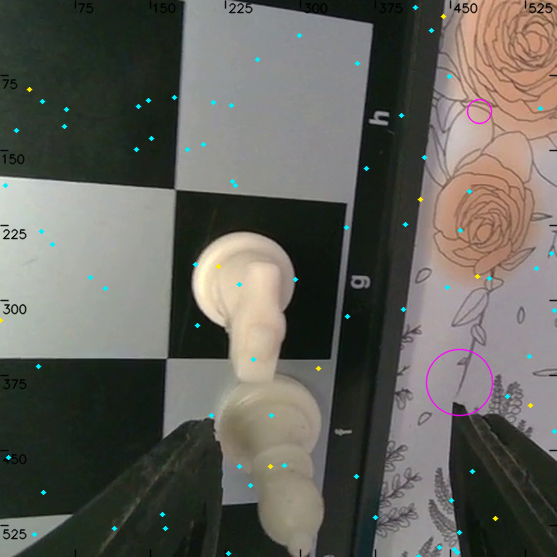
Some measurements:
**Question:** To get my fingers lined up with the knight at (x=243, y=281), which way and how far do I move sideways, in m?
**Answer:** Left 0.016 meters

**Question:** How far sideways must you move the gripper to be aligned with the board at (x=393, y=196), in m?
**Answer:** Right 0.008 meters

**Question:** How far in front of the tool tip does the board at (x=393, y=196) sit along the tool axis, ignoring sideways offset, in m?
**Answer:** Approximately 0.031 meters

